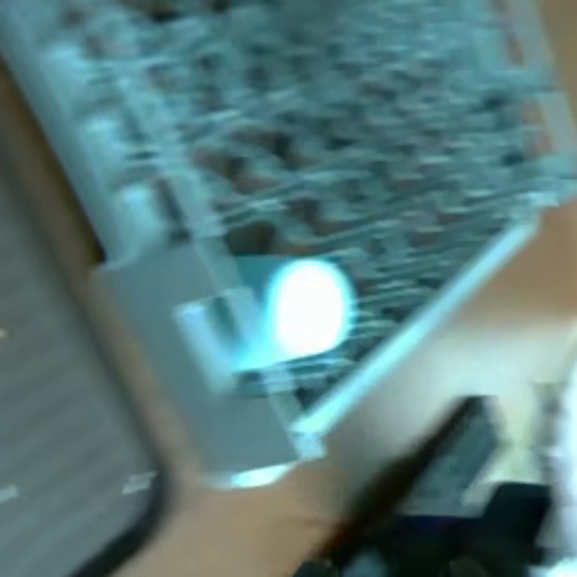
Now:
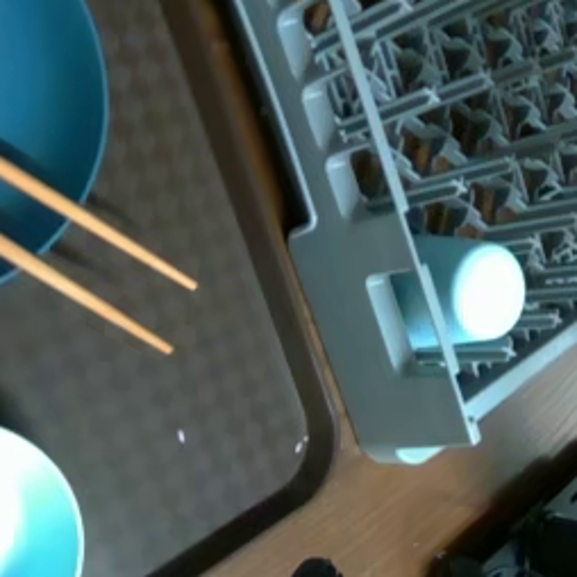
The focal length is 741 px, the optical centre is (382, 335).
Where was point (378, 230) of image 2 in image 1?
[187, 258]
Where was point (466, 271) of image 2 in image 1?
[277, 290]
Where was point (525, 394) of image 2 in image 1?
[371, 399]
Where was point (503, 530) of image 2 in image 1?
[358, 537]
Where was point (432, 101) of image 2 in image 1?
[239, 120]
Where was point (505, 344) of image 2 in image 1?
[340, 354]
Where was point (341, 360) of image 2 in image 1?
[171, 391]
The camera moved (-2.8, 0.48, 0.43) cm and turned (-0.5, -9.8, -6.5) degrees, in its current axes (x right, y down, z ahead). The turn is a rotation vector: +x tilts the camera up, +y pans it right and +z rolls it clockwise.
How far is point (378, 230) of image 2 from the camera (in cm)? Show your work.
Match in image 1: (187, 258)
Lens distortion: small
With the camera's turn undone = (187, 258) rotated by (0.5, 9.8, 6.5) degrees = (327, 240)
Disparity in x = 327 − 378 = -51 px
Pixels from centre = 327 − 382 = -55 px
Depth = (focal length × move right − pixels from centre × move ahead) ÷ disparity = (741 × (-2.8) − (-55) × 0.43) ÷ (-51) = (-2074.8 − (-23.65)) ÷ (-51) = -2051.15 ÷ (-51) = 40.2 cm
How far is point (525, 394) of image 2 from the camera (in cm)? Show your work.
Match in image 1: (371, 399)
Lens distortion: small
With the camera's turn undone = (371, 399) rotated by (0.5, 9.8, 6.5) degrees = (491, 399)
Disparity in x = 491 − 525 = -34 px
Pixels from centre = 491 − 382 = 109 px
Depth = (focal length × move right − pixels from centre × move ahead) ÷ disparity = (741 × (-2.8) − 109 × 0.43) ÷ (-34) = (-2074.8 − 46.87) ÷ (-34) = -2121.67 ÷ (-34) = 62.4 cm
